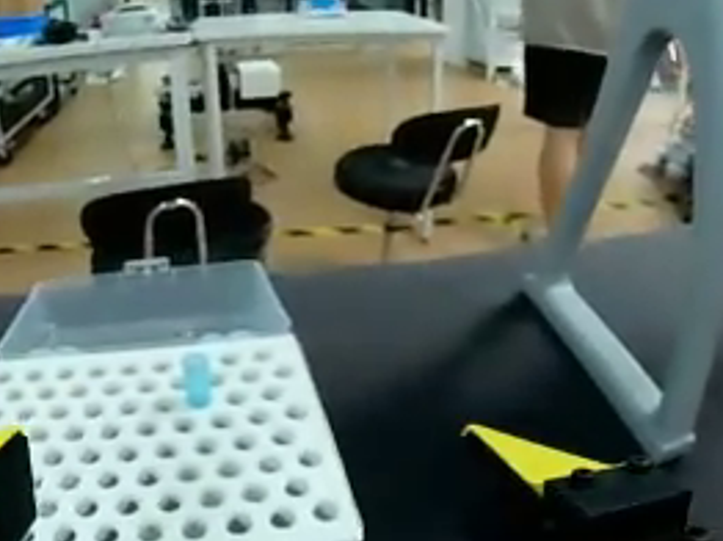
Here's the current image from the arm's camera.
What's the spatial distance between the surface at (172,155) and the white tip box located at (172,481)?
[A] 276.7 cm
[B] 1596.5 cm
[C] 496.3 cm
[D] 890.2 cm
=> [A] 276.7 cm
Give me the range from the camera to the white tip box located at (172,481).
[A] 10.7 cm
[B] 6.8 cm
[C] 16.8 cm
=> [C] 16.8 cm
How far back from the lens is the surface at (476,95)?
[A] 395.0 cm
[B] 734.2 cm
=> [A] 395.0 cm
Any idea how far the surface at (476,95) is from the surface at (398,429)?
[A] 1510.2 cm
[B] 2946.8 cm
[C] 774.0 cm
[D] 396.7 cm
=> [D] 396.7 cm
